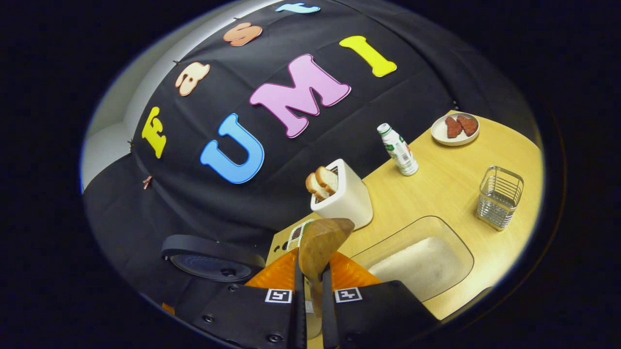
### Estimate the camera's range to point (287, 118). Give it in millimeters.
Depth: 619 mm.

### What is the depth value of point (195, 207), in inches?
Roughly 26.6 in.

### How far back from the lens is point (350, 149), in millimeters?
Close to 678 mm.

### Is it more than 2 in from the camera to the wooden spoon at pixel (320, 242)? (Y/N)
Y

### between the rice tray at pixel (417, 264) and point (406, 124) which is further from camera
Point (406, 124) is further.

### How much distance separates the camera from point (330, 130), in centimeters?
Estimated at 64.5 cm.

